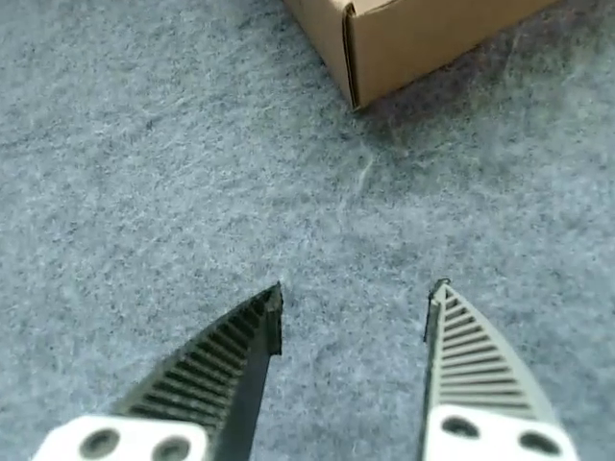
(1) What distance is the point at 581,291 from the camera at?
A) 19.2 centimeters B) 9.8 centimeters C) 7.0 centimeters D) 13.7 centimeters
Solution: D)
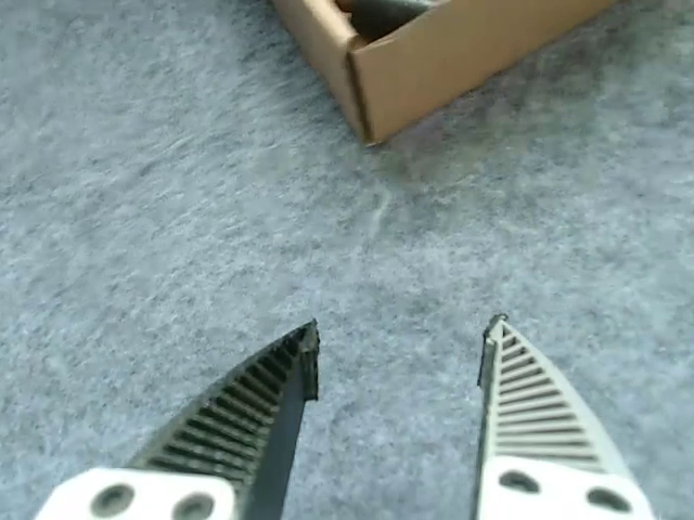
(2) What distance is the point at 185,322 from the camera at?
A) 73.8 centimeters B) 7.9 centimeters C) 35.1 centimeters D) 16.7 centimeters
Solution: D)
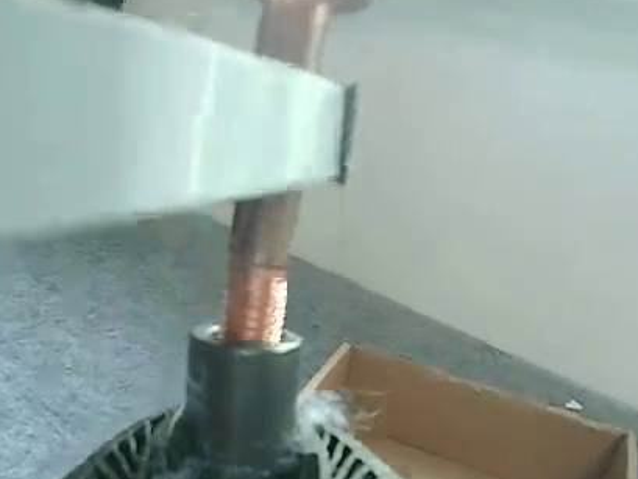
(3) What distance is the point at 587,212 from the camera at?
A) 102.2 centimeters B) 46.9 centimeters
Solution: B)
